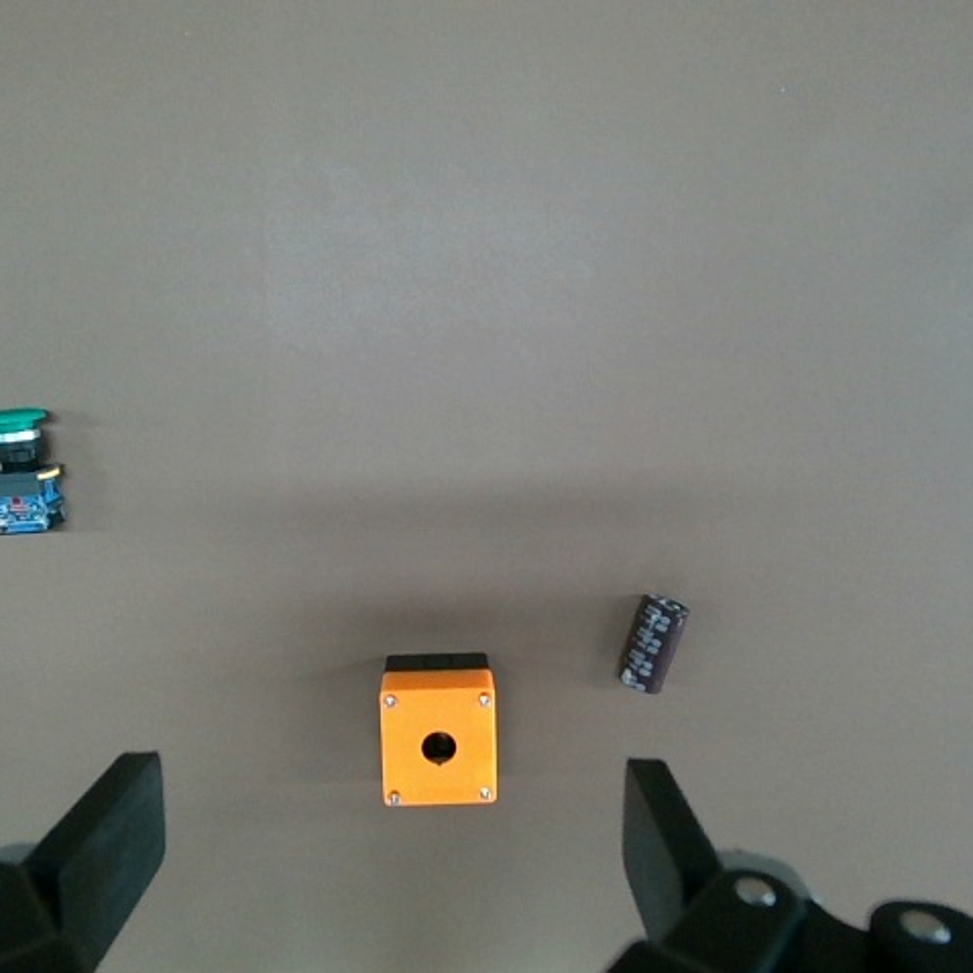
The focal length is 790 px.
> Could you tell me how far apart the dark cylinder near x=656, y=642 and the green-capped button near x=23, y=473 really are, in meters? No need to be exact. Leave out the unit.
0.42
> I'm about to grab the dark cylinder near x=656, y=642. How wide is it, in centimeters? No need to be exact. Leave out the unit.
3
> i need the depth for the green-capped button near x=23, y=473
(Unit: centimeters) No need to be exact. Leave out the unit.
49
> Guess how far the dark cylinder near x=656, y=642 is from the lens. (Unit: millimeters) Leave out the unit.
527
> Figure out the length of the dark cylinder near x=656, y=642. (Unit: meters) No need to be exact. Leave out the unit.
0.07
